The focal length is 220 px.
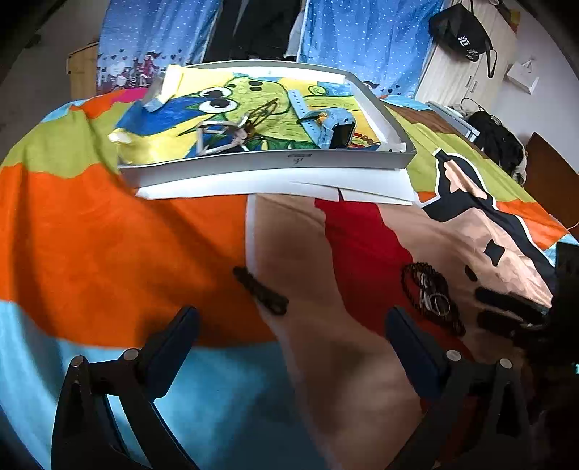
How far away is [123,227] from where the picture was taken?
0.146 m

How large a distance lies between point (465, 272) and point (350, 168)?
0.210m

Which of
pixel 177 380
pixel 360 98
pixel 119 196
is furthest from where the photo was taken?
pixel 360 98

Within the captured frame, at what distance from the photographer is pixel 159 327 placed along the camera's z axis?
0.361 feet

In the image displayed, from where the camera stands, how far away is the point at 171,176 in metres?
0.186

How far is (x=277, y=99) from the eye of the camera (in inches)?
11.12

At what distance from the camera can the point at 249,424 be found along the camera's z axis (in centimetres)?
9.9

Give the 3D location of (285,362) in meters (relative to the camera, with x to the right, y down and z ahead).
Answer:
(-0.003, 0.074, 0.124)

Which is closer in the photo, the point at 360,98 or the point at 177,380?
the point at 177,380

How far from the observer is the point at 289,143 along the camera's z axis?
0.241 metres

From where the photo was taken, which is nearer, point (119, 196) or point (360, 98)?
point (119, 196)

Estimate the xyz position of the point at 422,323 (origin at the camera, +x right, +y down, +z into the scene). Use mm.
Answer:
(134, 81, 188)

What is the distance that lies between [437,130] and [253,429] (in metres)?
0.651

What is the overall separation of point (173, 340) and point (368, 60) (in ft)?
3.897

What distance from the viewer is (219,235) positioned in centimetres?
19.5

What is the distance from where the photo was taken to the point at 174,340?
0.077m

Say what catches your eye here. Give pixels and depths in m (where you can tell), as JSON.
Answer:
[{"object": "grey box lid", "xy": [268, 159], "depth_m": 0.203}, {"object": "blue watch", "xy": [326, 127], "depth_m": 0.202}, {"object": "colourful bedspread", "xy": [109, 235], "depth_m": 0.140}, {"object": "small dark hair clip", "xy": [261, 291], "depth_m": 0.177}, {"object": "necklace", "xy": [431, 297]}]

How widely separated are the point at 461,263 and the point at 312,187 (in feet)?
0.750
